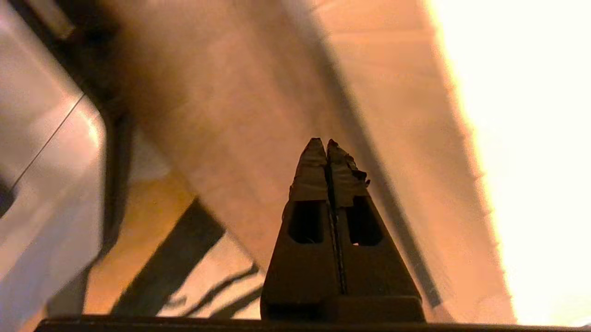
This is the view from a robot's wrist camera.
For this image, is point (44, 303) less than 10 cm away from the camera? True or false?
false

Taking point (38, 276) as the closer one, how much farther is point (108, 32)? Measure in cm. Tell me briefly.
16.3 cm farther.

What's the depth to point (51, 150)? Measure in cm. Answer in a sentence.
Its depth is about 25.9 cm.

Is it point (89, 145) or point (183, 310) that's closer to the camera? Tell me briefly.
Point (89, 145), it seems.

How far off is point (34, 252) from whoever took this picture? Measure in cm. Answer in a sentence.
It's 28.7 cm away.

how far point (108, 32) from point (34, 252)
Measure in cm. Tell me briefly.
About 35.0 cm.

